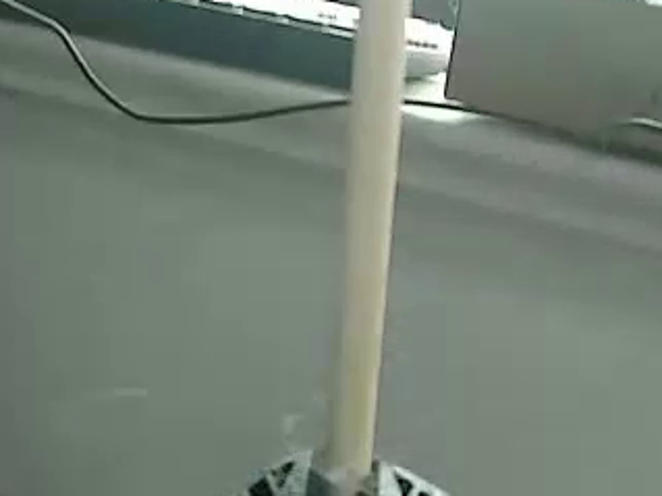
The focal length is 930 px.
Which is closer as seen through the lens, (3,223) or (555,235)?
(555,235)

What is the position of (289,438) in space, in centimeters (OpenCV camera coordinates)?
(-2.0, 9.1, 44.3)

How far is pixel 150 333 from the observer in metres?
0.461

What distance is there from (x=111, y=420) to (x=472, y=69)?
26.5 centimetres

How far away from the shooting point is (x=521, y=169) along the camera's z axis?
33.9 centimetres

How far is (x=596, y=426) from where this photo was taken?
37.7 cm

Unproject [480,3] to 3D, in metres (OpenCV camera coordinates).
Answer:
(0.054, -0.088, 0.341)

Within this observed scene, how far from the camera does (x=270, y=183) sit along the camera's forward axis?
0.409 m

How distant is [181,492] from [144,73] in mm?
213

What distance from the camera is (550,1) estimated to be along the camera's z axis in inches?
12.93

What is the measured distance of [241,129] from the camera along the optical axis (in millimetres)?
386

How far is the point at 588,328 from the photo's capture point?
36.6 cm

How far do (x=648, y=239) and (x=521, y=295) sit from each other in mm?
61

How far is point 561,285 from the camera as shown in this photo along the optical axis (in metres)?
0.366

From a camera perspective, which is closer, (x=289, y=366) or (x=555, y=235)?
(x=555, y=235)

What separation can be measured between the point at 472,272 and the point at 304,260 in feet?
0.254

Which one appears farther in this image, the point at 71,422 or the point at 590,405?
the point at 71,422
